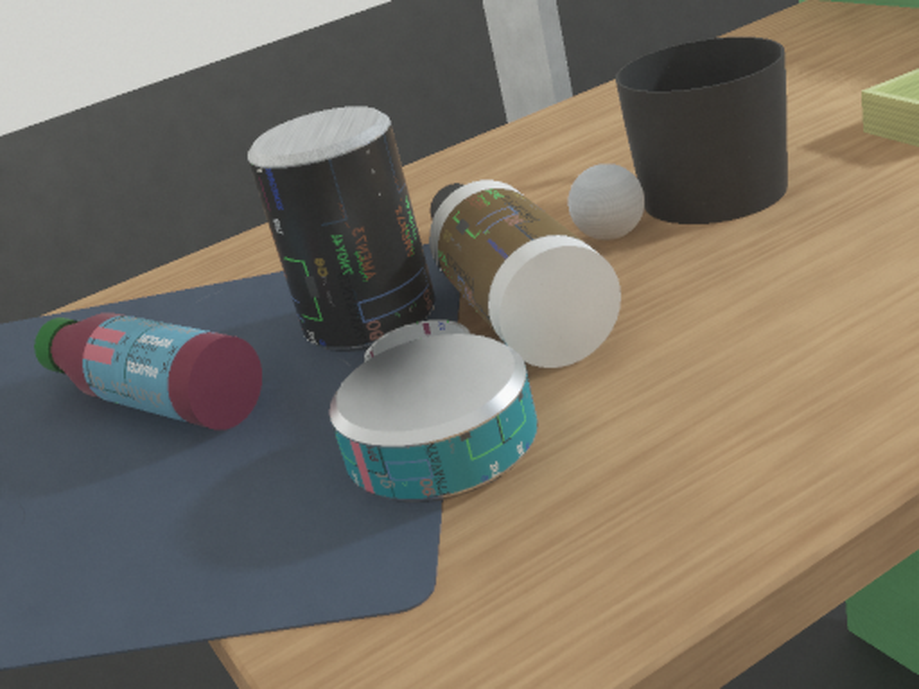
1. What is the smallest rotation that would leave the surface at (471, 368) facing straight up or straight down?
0 deg.
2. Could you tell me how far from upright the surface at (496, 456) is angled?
0 deg.
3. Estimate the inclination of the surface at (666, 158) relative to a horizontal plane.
86 deg.
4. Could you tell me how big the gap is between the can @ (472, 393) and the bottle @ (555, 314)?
0.4in.
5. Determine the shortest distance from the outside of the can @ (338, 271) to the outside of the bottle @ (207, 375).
1.7in.
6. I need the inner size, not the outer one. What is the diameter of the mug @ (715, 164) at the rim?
3.6in.
